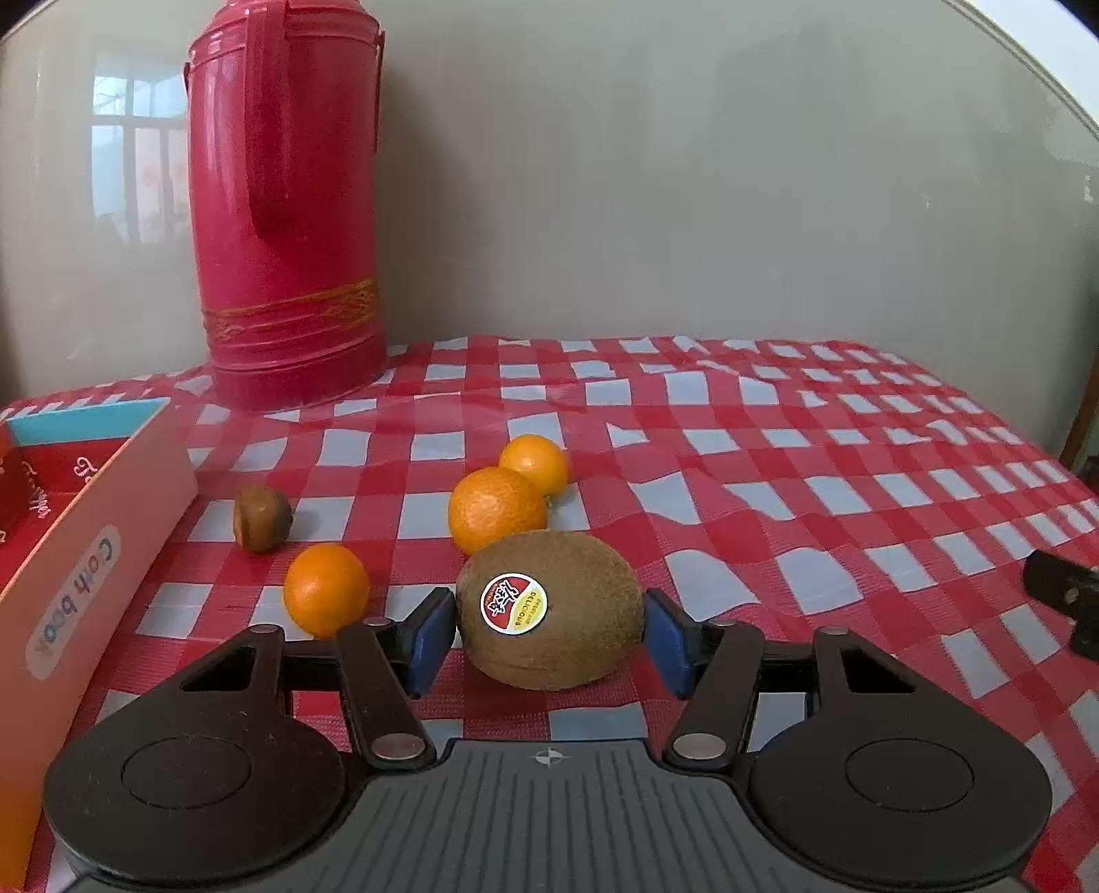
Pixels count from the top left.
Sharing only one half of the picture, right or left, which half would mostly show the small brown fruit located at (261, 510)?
Left.

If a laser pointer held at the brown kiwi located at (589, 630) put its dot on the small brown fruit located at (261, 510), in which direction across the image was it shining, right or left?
Left.

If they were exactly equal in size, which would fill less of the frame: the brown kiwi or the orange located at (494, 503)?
The orange.

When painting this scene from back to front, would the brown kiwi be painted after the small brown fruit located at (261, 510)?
Yes.

